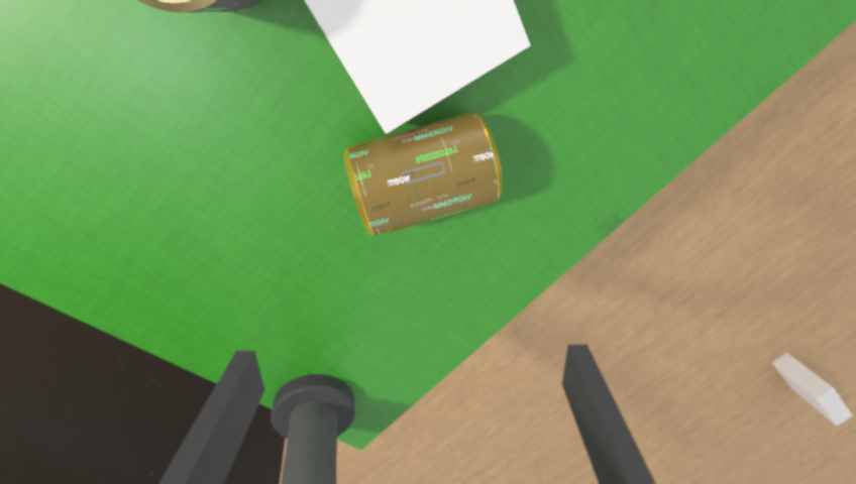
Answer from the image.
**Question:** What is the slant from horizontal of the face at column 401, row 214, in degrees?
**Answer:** 19

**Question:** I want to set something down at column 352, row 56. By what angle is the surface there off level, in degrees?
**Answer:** 0

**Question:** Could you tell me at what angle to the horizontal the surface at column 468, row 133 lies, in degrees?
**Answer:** 54

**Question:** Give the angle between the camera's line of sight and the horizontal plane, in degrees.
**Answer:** 60

